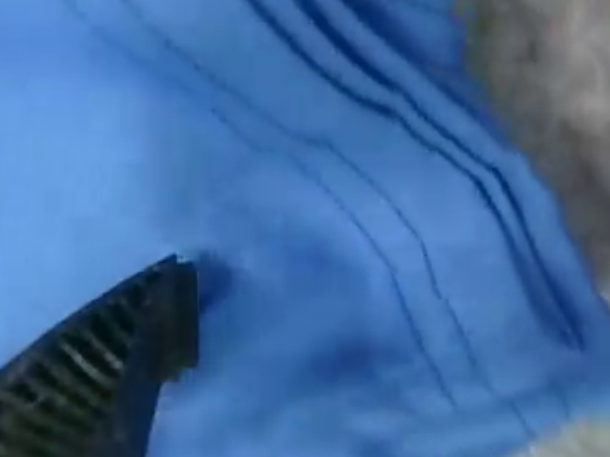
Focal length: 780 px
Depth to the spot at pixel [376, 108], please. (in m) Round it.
around 0.12 m

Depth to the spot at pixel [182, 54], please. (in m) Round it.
around 0.12 m

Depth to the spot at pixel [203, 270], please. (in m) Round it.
around 0.13 m

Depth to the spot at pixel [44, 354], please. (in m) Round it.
around 0.10 m

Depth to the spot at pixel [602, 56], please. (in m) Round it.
around 0.12 m

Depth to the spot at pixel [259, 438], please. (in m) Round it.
around 0.14 m

